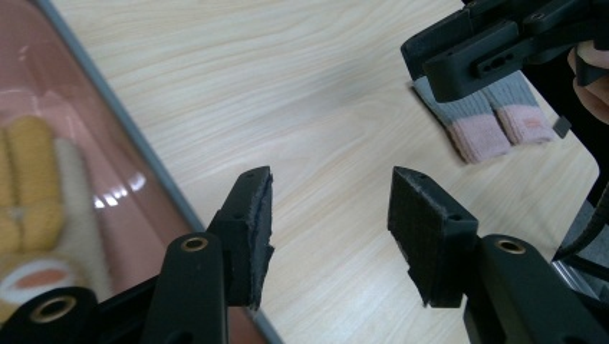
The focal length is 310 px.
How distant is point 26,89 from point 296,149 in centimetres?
19.2

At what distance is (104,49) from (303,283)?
0.24 m

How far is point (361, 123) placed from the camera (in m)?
0.31

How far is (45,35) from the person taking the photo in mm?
163

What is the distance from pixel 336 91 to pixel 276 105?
0.232ft

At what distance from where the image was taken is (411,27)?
0.41 meters

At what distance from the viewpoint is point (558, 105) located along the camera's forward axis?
0.48 m

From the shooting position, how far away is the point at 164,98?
246mm

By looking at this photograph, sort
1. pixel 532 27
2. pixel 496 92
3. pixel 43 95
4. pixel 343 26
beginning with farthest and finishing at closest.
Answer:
1. pixel 496 92
2. pixel 343 26
3. pixel 43 95
4. pixel 532 27

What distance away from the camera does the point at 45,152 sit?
0.18m

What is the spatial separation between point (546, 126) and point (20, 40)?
1.732 feet

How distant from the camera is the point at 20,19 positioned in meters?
0.16

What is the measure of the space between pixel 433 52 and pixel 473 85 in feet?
0.14

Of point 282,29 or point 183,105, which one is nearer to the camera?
point 183,105

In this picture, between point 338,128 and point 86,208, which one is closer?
point 86,208

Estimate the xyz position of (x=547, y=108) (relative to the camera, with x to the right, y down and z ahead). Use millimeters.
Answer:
(363, -96, 461)

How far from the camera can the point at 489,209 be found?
332mm

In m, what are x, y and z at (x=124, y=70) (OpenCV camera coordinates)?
(-0.141, -0.079, 0.242)

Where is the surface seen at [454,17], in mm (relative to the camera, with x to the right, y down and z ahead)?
(83, -86, 172)

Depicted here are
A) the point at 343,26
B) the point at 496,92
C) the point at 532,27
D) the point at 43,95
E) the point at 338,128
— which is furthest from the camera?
the point at 496,92

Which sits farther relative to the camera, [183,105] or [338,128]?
[338,128]

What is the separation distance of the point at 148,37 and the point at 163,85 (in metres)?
0.05

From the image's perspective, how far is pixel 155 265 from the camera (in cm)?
19.8
